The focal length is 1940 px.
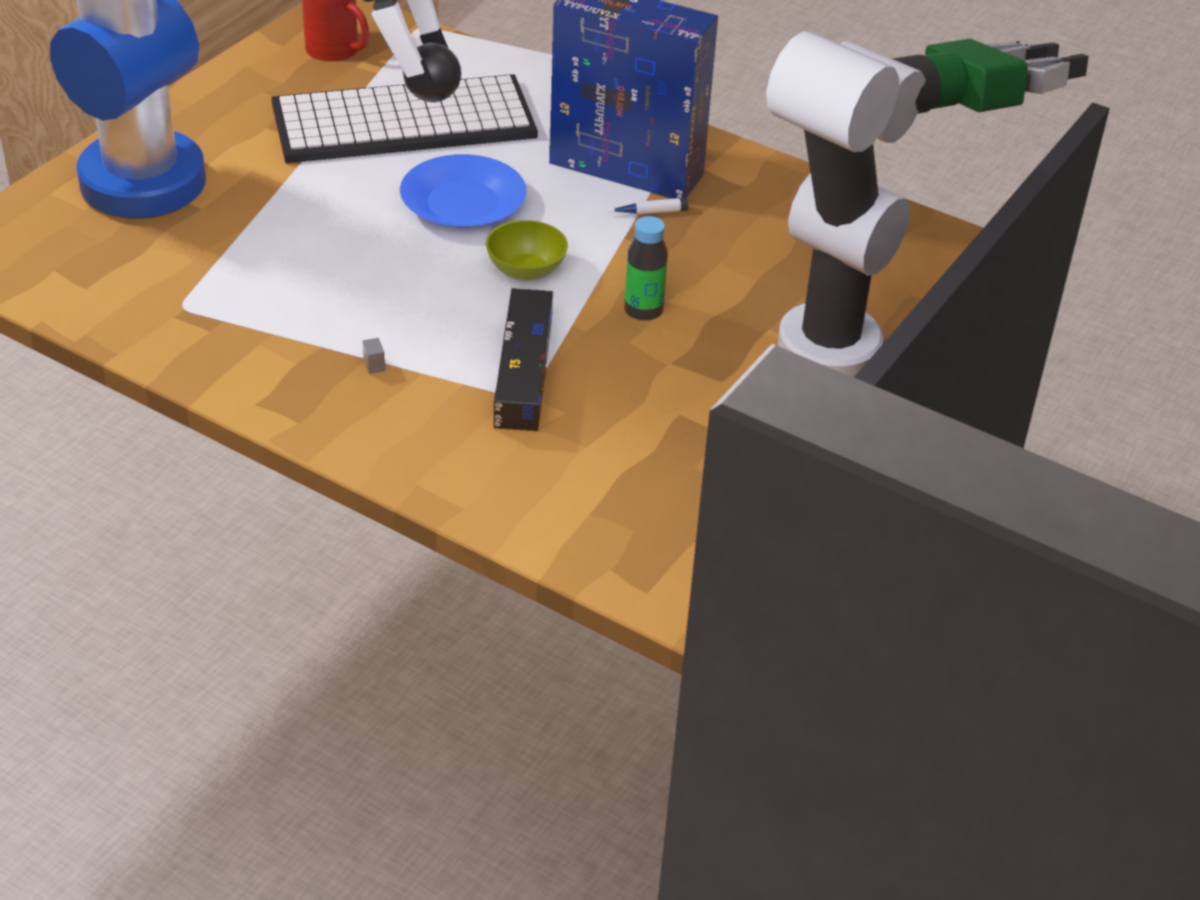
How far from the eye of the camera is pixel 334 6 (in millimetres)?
2379

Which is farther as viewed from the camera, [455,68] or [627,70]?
[627,70]

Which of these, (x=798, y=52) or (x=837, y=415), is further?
(x=798, y=52)

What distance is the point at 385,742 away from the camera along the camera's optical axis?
2.556 m

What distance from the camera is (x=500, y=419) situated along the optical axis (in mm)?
1917

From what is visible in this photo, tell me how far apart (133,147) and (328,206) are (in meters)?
0.223

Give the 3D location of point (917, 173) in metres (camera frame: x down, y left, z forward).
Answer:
(-0.515, -0.591, 3.611)

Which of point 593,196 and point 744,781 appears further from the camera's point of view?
point 593,196

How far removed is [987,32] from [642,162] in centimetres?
201.4

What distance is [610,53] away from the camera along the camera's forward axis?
214.7 centimetres

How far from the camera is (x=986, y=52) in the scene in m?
2.128

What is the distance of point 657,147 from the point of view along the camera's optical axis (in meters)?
2.199

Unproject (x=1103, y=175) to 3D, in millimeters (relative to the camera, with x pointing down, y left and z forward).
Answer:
(-514, -943, 3632)

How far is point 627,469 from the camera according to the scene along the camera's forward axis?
6.203 feet

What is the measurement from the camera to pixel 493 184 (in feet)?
7.317

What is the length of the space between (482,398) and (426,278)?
0.684 ft

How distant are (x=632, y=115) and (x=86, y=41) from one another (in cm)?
59.7
